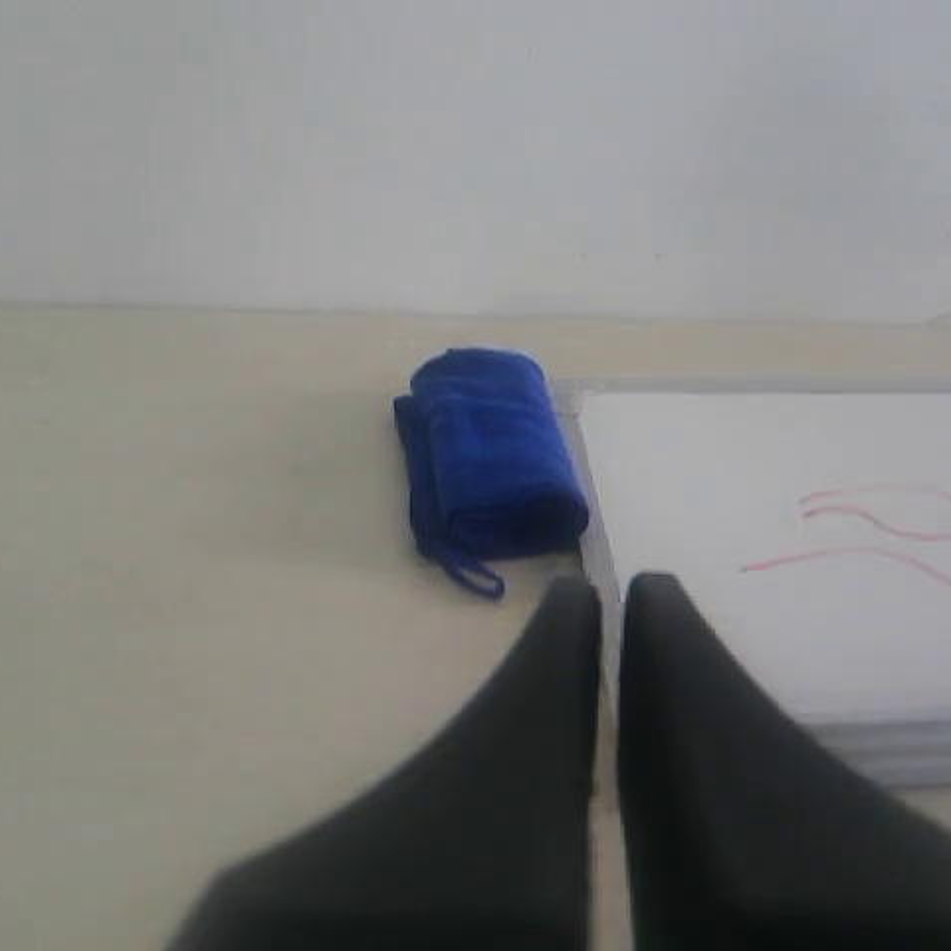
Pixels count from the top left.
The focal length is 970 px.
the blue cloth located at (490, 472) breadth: 8.2 cm
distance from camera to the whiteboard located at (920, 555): 47.4 cm
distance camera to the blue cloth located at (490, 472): 44.8 cm
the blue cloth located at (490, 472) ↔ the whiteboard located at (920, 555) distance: 21.1 cm
